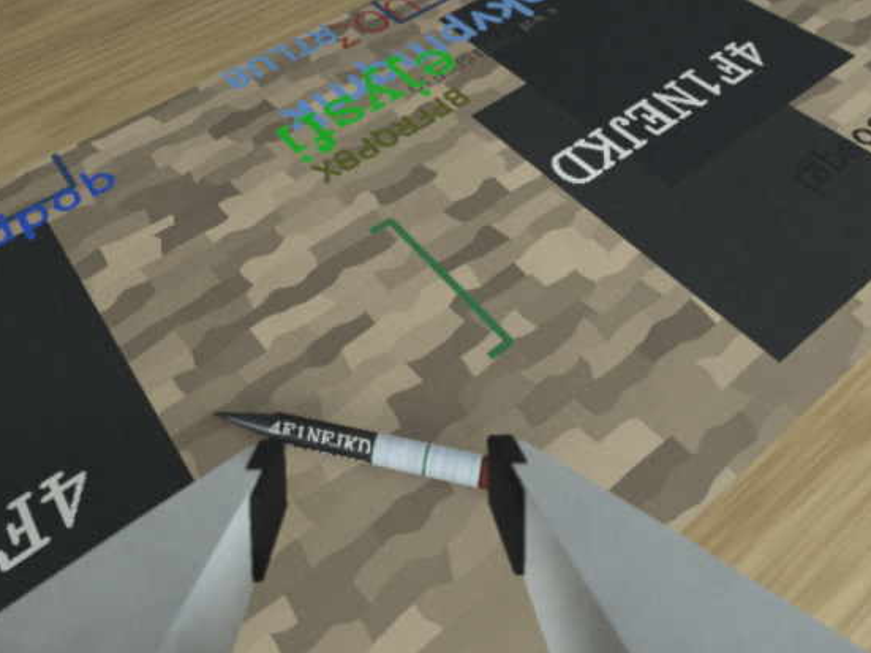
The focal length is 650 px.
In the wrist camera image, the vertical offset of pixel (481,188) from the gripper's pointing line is 7.5 centimeters up.
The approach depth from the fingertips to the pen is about 5.8 centimeters.
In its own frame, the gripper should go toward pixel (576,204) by 8.5 centimeters right and 6.7 centimeters up.
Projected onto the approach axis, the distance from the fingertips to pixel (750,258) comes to 10.9 centimeters.
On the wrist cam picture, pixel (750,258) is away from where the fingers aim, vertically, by 4.5 centimeters up.
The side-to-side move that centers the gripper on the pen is 0.6 centimeters left.
